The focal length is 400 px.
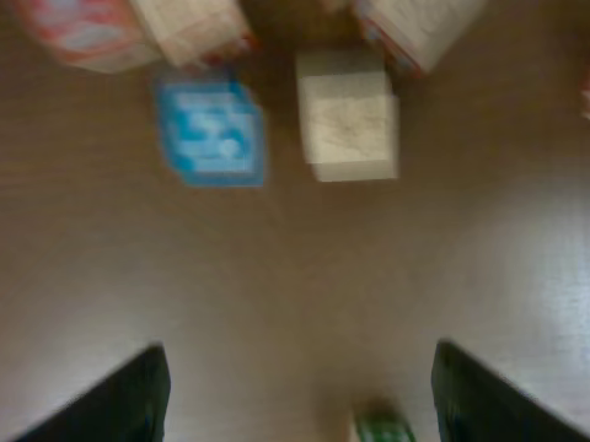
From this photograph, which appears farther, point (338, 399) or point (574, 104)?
point (338, 399)

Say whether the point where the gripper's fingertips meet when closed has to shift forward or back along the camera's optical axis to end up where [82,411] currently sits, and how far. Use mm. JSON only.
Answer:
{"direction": "back", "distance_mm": 31}

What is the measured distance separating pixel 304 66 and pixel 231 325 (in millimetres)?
121

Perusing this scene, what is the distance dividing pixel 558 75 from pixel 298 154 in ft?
0.346

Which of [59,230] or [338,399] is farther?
[338,399]

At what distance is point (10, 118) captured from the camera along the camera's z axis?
0.531 ft

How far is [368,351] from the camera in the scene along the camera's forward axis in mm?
195

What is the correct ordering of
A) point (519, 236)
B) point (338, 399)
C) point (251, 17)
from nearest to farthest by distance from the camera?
point (251, 17) < point (519, 236) < point (338, 399)

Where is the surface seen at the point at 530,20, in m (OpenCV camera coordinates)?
(0.087, -0.075, 0.145)

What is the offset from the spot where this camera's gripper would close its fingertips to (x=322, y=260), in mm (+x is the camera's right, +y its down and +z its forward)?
(11, -16, 84)

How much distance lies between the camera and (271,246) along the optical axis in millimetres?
178

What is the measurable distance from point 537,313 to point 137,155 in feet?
0.640

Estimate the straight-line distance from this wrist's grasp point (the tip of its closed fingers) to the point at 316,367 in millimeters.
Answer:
111

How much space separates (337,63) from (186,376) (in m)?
0.164

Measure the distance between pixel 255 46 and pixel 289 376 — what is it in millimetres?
153

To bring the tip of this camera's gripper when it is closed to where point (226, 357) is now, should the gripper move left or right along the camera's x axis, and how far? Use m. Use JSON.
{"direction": "left", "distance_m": 0.035}

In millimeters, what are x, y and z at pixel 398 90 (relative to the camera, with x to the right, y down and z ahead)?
(40, -51, 154)

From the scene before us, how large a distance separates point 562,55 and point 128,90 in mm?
168

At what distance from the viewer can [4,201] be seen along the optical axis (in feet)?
0.571

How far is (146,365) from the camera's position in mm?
83

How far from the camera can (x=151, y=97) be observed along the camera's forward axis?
15.8cm

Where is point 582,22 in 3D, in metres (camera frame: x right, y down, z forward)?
(0.107, -0.074, 0.145)

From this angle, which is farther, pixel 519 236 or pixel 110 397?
pixel 519 236

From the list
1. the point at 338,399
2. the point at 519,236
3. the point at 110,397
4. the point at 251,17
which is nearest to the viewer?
the point at 110,397

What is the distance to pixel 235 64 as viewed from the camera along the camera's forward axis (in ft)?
0.501

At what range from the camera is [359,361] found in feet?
0.647

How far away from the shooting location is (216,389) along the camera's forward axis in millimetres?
205
